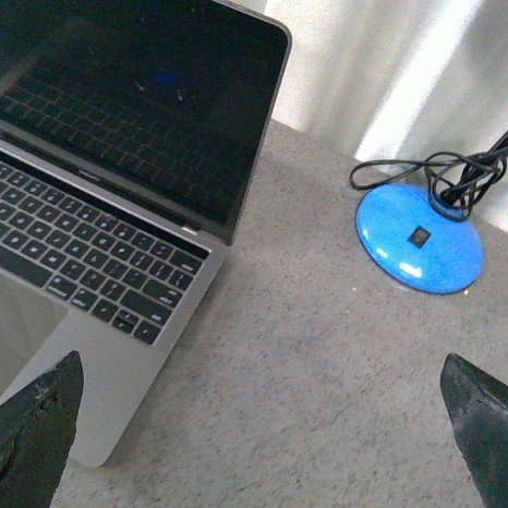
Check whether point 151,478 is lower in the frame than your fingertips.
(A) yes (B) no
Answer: A
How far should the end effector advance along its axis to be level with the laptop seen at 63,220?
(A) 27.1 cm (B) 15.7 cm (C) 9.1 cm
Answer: A
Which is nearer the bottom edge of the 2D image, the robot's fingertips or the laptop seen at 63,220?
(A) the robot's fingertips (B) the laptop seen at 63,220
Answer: A
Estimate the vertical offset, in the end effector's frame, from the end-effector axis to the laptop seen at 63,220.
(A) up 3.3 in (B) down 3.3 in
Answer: B
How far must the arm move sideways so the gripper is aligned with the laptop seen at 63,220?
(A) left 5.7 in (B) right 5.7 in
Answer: A
